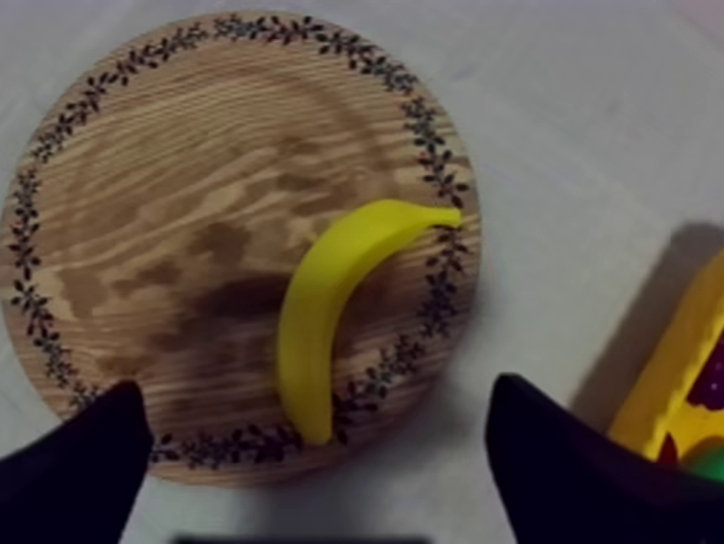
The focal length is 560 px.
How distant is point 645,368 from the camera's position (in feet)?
0.99

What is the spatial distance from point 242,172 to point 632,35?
12.43 inches

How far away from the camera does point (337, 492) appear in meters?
0.29

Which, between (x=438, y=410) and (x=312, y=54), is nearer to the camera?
(x=438, y=410)

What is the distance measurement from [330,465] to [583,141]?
26.2cm

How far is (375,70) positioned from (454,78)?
0.06 m

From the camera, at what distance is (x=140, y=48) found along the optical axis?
1.128ft

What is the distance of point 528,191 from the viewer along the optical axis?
0.34 m

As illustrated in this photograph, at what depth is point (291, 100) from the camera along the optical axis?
0.34m

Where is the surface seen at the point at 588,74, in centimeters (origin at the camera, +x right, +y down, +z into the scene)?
(16.5, -14.2, 36.5)

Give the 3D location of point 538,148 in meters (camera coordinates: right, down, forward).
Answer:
(0.115, -0.080, 0.349)

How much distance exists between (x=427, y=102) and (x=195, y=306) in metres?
0.19

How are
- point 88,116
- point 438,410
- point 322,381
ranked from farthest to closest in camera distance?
point 88,116 → point 438,410 → point 322,381

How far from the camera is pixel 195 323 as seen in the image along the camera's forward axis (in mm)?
310

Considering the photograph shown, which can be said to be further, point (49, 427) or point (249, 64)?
point (249, 64)

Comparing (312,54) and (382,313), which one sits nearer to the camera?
(382,313)

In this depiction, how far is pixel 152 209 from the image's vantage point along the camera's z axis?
32.5 cm

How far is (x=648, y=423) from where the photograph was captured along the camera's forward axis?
227 millimetres

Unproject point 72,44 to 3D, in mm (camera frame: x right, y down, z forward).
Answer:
(-212, -170, 352)

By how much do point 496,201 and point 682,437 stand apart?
0.644 feet

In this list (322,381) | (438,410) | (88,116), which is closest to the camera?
(322,381)

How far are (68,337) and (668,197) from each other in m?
0.40

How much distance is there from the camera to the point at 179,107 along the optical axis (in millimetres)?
341
